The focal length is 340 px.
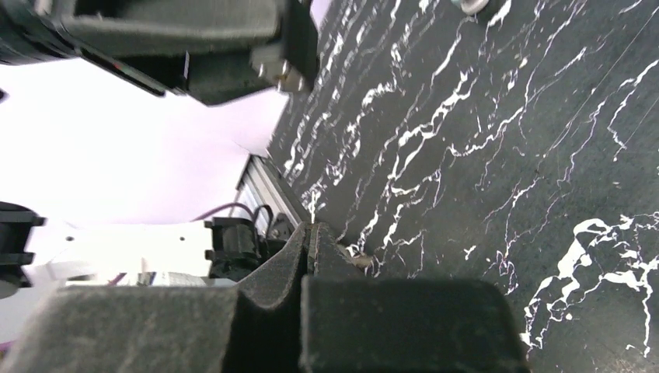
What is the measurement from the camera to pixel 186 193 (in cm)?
75.5

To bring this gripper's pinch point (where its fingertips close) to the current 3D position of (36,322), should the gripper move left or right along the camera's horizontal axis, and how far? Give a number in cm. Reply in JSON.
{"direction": "left", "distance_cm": 2.0}

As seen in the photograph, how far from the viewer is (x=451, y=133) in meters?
0.363

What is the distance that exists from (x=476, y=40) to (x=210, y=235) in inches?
15.71

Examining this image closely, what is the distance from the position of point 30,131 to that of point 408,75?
634 millimetres

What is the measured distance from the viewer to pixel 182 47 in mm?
129

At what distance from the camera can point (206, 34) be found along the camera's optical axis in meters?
0.124

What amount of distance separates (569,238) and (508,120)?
4.65 inches

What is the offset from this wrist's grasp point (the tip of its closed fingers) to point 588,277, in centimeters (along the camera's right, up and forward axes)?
(19.6, -4.6, 9.3)

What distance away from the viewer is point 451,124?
364 millimetres

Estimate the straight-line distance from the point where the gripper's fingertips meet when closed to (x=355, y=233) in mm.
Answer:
308

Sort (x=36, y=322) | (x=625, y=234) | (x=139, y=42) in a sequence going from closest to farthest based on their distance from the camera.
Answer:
(x=36, y=322)
(x=139, y=42)
(x=625, y=234)

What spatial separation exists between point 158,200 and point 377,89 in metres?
0.537

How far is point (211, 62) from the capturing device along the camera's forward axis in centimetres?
17.3

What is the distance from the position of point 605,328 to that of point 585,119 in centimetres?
15.5

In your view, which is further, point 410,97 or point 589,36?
point 410,97

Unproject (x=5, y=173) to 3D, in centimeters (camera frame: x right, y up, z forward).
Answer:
(-57.2, 2.9, 58.9)

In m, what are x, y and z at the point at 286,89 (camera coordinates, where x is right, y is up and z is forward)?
(-0.019, 0.043, 0.145)

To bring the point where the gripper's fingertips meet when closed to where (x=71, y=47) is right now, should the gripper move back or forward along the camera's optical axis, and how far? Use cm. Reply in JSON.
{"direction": "forward", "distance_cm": 3.5}

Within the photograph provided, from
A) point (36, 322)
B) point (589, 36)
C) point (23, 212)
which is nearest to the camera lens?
point (36, 322)

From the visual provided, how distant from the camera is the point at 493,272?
0.973ft

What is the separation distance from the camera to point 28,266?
1.183 feet

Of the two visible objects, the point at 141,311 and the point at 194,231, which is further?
the point at 194,231

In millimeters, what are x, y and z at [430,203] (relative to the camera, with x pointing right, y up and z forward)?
(109, -14, 365)

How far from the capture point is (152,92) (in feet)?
0.579

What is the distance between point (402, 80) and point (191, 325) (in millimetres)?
451

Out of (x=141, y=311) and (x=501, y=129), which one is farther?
(x=501, y=129)
